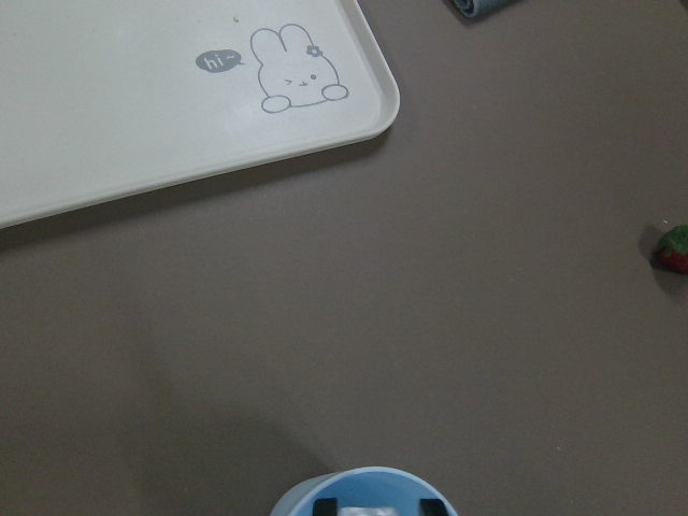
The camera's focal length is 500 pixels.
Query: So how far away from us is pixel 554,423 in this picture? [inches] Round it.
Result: 12 in
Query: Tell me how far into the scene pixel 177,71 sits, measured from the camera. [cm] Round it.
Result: 30 cm
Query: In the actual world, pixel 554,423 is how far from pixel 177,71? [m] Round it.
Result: 0.31 m
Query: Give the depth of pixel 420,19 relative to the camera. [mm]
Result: 371 mm
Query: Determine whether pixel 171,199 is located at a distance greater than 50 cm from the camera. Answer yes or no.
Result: No
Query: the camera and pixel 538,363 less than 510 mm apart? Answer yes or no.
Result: Yes
